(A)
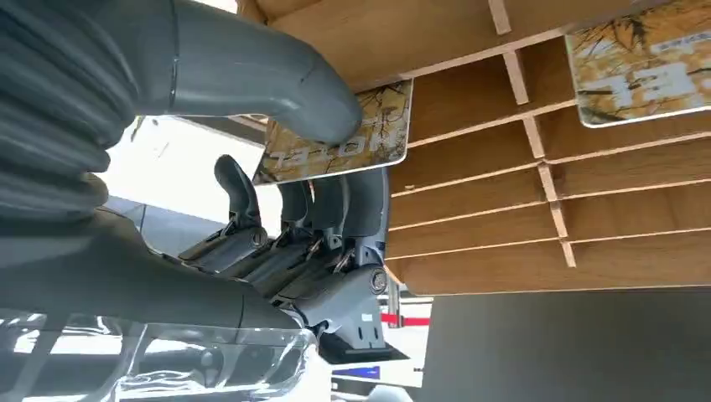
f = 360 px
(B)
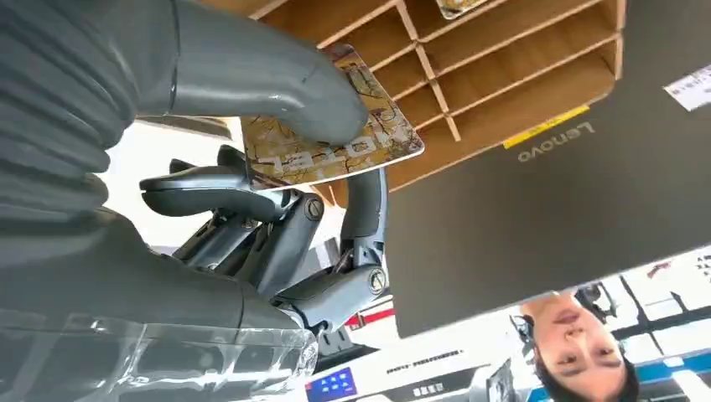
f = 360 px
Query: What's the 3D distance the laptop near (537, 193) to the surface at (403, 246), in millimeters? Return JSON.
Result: {"value_mm": 127}
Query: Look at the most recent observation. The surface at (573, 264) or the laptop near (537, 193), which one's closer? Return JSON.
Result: {"value": "surface at (573, 264)"}
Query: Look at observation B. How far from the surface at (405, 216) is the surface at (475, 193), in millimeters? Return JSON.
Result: {"value_mm": 73}
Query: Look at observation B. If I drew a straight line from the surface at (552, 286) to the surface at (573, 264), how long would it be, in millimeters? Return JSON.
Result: {"value_mm": 22}
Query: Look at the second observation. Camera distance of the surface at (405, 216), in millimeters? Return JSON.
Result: {"value_mm": 368}
